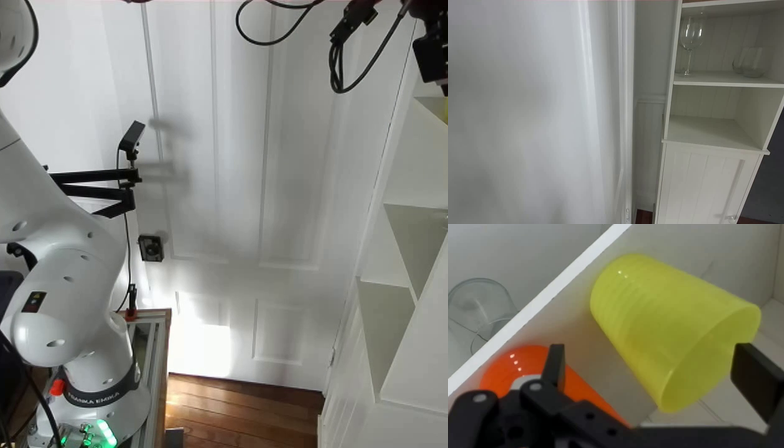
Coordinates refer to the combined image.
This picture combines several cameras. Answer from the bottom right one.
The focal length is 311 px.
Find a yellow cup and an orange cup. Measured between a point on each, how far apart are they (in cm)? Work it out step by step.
Yellow cup: at (653, 309), depth: about 17.9 cm
Orange cup: at (509, 364), depth: about 19.5 cm
Gap in the image plane: about 9.3 cm
Depth gap = 19.5 - 17.9 = 1.6 cm
Distance = sqrt(gap in the image plane^2 + depth gap^2) = sqrt(9.3^2 + 1.6^2) = 9.4 cm
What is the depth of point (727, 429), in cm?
9.4
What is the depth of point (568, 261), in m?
0.52
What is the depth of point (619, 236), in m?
0.20
